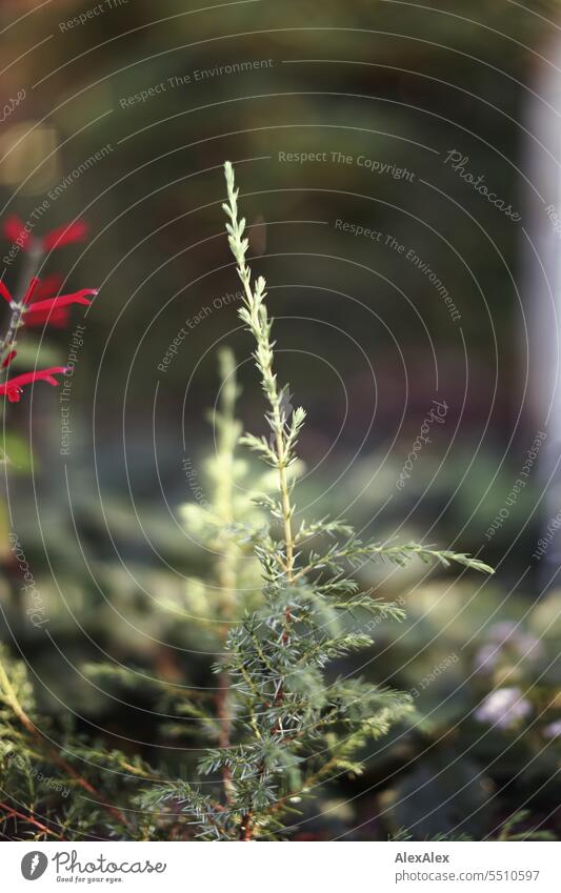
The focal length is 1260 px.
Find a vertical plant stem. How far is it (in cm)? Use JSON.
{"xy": [227, 543], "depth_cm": 65.9}
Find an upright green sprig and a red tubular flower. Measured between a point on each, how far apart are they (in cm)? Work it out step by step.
Upright green sprig: pixel (293, 636), depth ≈ 51.6 cm
Red tubular flower: pixel (63, 301), depth ≈ 57.1 cm
Offset across the image ≈ 17.7 cm
Depth offset = 57.1 − 51.6 = 5.5 cm
Distance = √(offset across the image² + depth offset²) = √(17.7² + 5.5²) = 18.5 cm
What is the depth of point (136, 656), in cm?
73.1
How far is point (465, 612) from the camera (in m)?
0.755
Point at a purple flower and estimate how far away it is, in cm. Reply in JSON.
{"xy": [503, 708], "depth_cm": 64.3}
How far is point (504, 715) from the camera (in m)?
0.640
